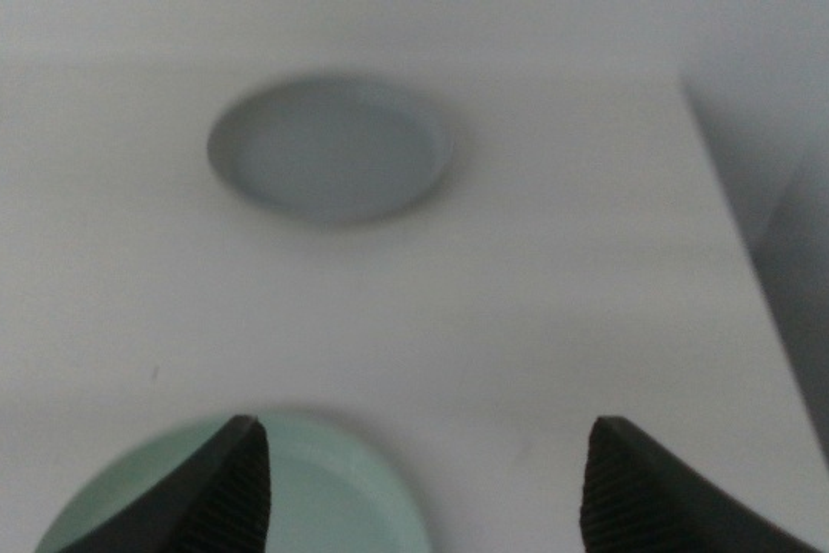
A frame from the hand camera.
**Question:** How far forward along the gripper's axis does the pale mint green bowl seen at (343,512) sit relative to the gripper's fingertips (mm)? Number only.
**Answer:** 183

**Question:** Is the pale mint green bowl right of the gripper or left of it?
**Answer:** left

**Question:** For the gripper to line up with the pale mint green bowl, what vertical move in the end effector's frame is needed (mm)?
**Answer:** down: 155

